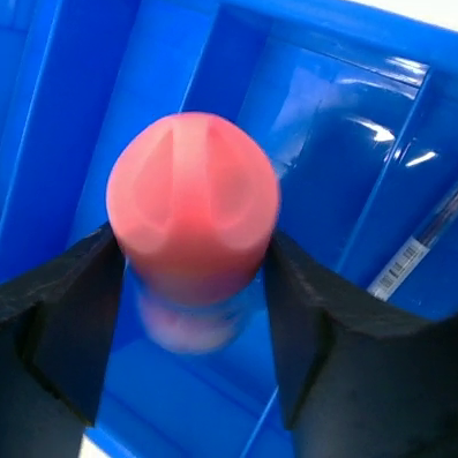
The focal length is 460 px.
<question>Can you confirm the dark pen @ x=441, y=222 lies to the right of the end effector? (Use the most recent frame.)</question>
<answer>yes</answer>
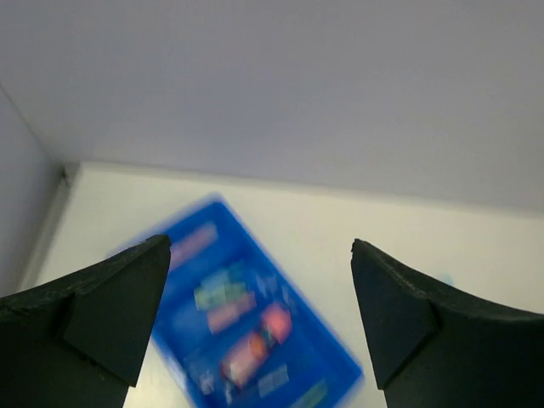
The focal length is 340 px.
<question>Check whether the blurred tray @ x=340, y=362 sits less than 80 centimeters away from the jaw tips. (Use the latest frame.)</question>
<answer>yes</answer>
